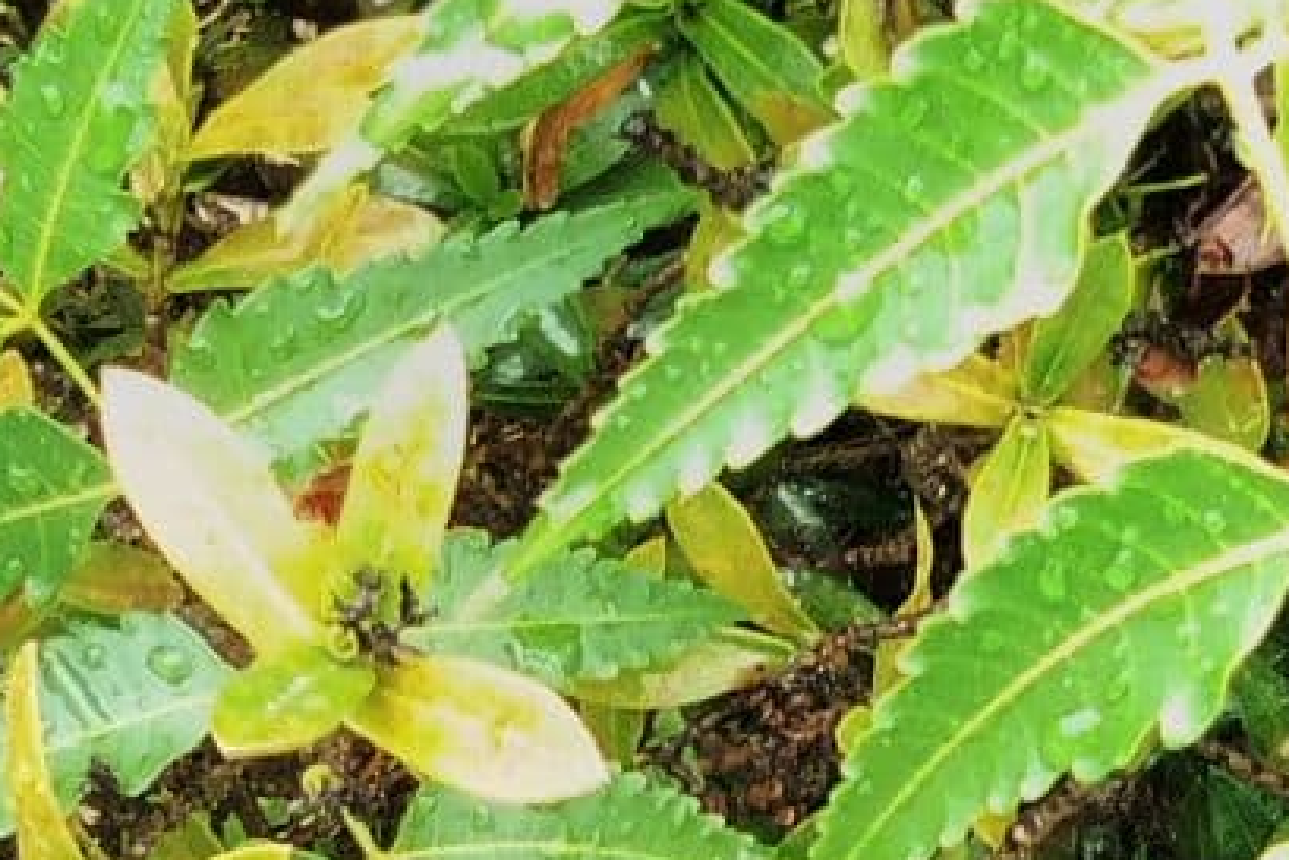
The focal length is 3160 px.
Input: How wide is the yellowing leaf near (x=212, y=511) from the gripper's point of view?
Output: 0.015 m
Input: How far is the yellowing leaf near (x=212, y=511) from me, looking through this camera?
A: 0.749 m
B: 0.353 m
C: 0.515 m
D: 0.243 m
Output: B
